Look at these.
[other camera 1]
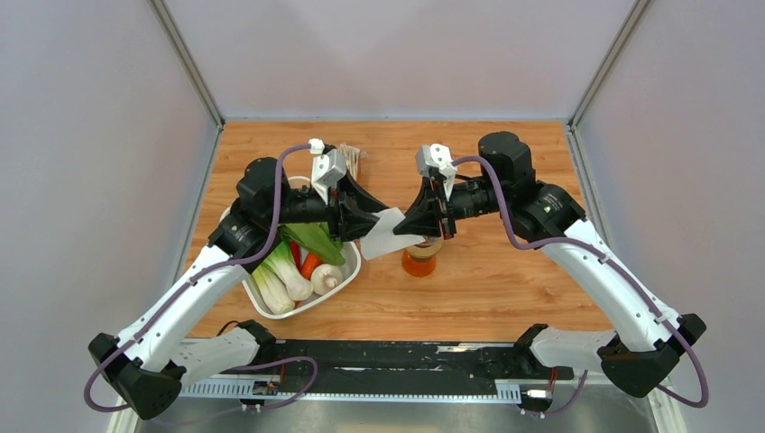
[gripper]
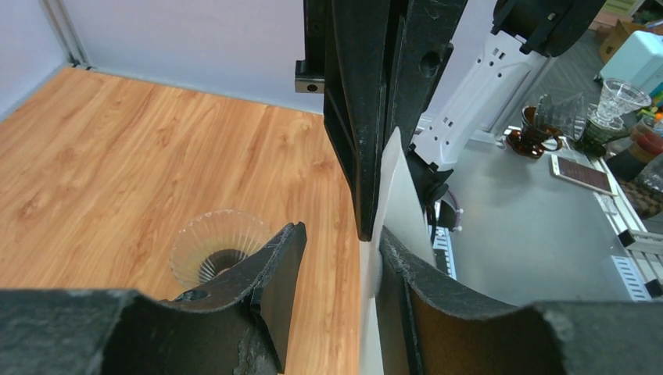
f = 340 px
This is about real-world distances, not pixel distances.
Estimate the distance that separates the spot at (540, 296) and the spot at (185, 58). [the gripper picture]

It comes to 88.1 cm.

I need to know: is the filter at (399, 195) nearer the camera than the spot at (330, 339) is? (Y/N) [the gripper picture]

Y.

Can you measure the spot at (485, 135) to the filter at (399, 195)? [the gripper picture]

roughly 78.3 cm

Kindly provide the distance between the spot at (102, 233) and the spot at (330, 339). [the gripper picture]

38.0 cm or so.

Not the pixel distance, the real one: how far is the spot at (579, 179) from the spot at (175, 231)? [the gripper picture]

87.1 cm

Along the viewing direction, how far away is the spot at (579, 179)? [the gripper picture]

Around 78.8 cm.

